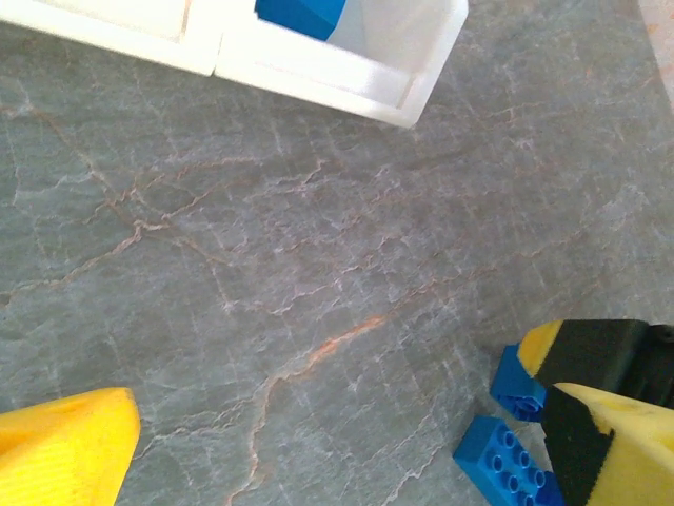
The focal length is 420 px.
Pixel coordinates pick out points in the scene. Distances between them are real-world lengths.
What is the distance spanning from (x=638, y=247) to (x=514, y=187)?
18.9 cm

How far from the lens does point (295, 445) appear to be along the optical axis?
0.645 feet

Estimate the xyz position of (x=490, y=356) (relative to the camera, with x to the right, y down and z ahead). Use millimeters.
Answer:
(106, 69, 275)

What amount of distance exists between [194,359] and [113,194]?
0.268ft

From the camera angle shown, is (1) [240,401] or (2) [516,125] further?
(2) [516,125]

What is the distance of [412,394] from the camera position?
0.776ft

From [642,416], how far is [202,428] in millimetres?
160

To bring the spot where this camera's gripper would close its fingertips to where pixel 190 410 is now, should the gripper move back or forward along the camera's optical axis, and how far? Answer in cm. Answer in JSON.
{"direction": "forward", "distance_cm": 8.4}

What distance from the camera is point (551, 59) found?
1.374 feet

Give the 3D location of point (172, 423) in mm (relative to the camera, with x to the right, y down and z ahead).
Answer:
(-67, 71, 173)

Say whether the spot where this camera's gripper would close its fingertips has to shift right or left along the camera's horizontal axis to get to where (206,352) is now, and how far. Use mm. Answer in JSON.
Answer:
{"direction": "left", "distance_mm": 58}

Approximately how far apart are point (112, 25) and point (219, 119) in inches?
2.51

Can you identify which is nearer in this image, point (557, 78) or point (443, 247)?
point (443, 247)

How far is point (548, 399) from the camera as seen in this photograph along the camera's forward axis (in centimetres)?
9.2

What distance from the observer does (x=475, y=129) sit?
1.072 feet

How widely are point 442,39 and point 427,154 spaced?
0.084 meters

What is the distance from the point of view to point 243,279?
204 millimetres

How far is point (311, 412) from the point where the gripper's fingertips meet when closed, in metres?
0.120

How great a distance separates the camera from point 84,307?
6.59 inches

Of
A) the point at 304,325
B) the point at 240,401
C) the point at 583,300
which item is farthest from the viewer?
the point at 583,300

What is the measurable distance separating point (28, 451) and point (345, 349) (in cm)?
16.8

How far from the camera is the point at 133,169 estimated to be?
0.622 ft

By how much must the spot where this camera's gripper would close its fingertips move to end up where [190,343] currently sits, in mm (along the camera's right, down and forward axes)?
(-64, 5, 91)

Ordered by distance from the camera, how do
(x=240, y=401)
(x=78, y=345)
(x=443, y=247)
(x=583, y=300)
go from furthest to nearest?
(x=583, y=300) → (x=443, y=247) → (x=240, y=401) → (x=78, y=345)

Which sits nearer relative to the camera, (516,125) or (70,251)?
(70,251)

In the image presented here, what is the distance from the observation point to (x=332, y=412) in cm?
21.0

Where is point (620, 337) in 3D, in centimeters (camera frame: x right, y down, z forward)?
(13.7, 4.0, 19.5)
